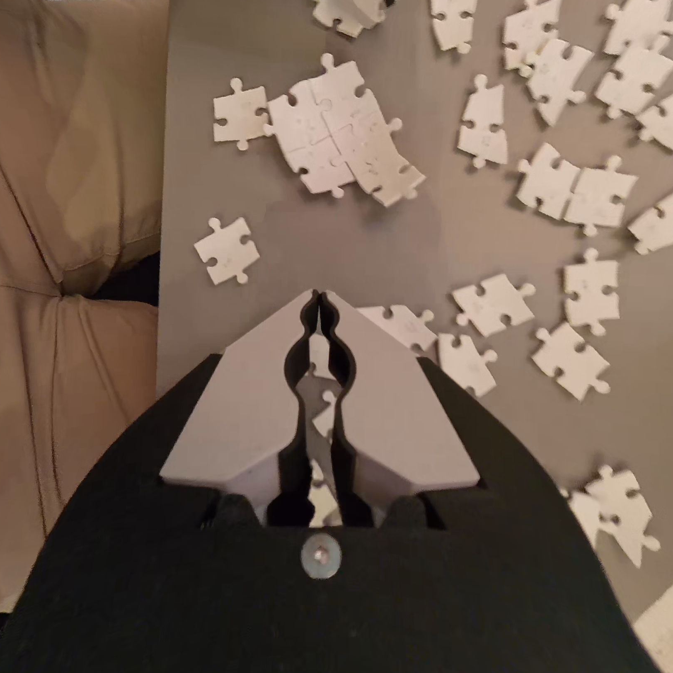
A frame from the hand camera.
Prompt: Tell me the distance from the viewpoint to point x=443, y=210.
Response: around 17.7 cm

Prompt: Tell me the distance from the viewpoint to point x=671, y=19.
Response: around 17.6 cm

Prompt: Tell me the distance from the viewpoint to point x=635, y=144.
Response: around 17.6 cm

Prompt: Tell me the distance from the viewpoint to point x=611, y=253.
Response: around 17.7 cm

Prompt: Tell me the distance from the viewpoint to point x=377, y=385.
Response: around 8.7 cm

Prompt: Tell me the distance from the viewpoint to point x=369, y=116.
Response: around 17.3 cm

